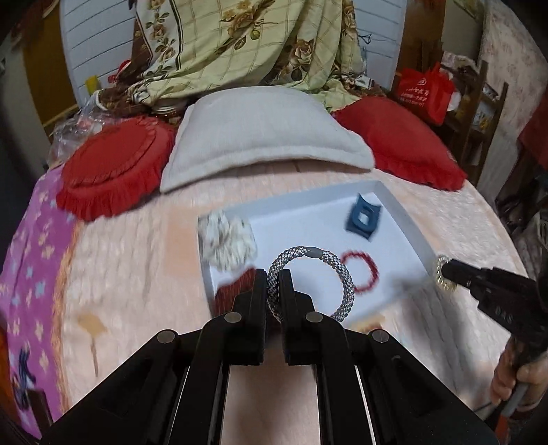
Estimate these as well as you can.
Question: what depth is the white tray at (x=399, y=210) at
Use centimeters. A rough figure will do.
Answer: That's 35 cm.

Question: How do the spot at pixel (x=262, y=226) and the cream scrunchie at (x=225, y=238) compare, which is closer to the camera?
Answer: The cream scrunchie at (x=225, y=238) is closest.

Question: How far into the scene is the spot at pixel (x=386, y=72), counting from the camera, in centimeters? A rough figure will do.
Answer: Roughly 91 cm.

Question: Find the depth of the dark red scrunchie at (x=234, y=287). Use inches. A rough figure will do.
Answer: The dark red scrunchie at (x=234, y=287) sits about 10 in away.

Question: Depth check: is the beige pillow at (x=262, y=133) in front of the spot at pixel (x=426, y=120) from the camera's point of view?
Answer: yes

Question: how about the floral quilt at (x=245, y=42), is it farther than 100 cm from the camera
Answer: no

